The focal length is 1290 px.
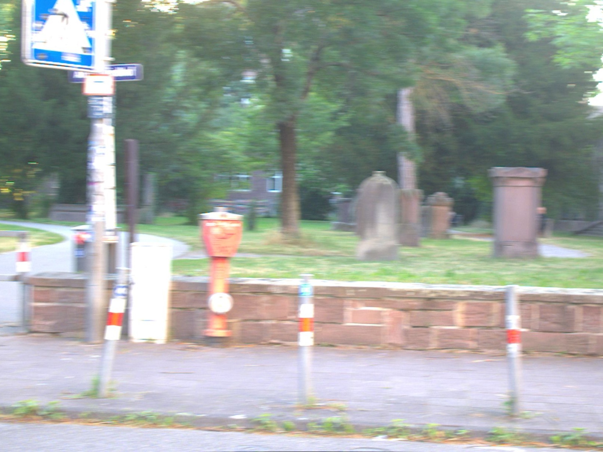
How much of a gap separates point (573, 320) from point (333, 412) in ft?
11.2

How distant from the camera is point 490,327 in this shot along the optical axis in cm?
1211

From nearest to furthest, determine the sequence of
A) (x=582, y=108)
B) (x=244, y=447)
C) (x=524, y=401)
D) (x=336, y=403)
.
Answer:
(x=244, y=447)
(x=524, y=401)
(x=336, y=403)
(x=582, y=108)

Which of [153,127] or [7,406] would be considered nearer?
[7,406]

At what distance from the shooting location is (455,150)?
5046 cm

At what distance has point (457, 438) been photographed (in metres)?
8.87

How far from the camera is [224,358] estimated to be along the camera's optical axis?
38.9 ft

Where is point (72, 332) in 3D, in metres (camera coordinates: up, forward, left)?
(-1.02, 12.47, 2.21)

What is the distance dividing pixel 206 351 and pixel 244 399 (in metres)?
2.15

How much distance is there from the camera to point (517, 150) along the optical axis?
49.0 meters

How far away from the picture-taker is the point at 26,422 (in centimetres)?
902

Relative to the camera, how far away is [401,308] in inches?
478

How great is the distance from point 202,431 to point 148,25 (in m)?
20.3

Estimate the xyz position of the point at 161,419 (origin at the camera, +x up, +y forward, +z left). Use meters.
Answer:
(-1.36, 9.15, 0.99)

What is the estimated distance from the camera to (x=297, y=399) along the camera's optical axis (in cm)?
996

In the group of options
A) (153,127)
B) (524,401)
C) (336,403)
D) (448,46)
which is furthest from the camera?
(153,127)

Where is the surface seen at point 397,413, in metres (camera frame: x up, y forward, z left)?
(-1.38, 9.58, -0.71)

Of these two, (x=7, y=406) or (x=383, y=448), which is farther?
(x=7, y=406)

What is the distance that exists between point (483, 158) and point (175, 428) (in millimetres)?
41979

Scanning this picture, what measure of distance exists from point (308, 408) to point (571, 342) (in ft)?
11.9

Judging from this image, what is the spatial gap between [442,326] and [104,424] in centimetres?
411

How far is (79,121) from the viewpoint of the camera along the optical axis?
172 ft

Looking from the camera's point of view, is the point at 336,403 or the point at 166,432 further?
the point at 336,403
